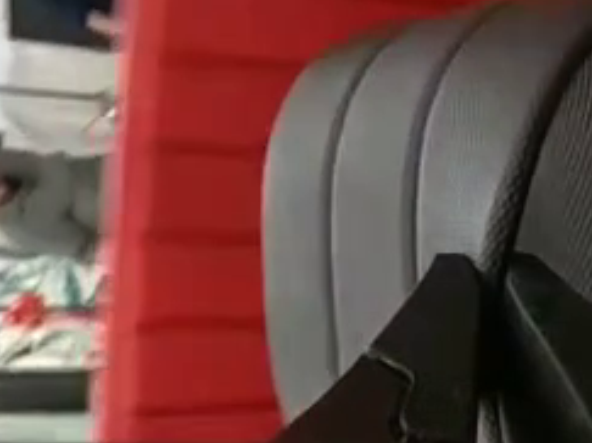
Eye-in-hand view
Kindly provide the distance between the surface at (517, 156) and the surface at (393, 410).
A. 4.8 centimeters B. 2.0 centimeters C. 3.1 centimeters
A
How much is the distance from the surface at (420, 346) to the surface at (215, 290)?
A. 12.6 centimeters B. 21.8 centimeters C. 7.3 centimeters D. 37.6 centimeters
B
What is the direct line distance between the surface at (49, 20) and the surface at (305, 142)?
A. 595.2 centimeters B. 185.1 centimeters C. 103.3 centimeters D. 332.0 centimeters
D
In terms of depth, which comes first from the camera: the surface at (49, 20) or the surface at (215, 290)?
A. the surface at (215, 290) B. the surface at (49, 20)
A
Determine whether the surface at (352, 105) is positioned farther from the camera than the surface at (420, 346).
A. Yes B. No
A
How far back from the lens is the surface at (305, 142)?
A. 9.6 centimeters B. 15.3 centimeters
B
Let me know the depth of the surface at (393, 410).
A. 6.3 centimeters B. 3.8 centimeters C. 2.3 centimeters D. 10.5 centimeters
A
